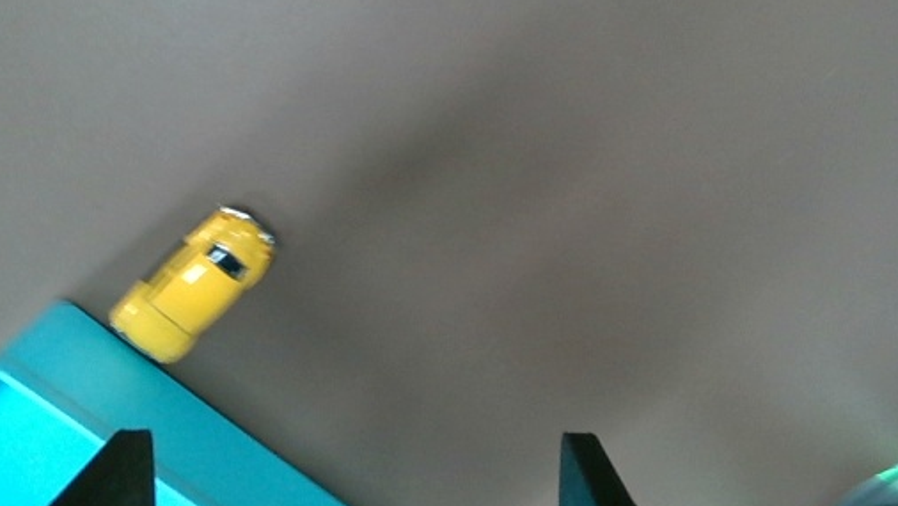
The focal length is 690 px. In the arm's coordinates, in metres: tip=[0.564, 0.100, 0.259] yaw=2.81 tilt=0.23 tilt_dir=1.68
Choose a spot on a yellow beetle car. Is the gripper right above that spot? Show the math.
Yellow beetle car: at (226, 256)
Spot straight below the gripper: (341, 160)
Error right in the image ≈ -0.068 m
Error up in the image ≈ -0.047 m
Image right, in the arm's axes = (cos(yaw), sin(yaw)) = (cos(2.81), sin(2.81)) = (-0.946, 0.326)
Image up, in the arm's axes = (-sin(yaw), cos(yaw)) = (-0.326, -0.946)
Move = error right × image right + error up × image up = -0.068 × (-0.946, 0.326) + (-0.047) × (-0.326, -0.946) = (0.080, 0.022) m
Target = tip + move = (0.564, 0.100) + (0.080, 0.022) = (0.644, 0.122) m
Length of the move = √(0.080² + 0.022²) = 0.083 m
Lined up (within 0.02 m)? 0.083 ≥ 0.02, so no
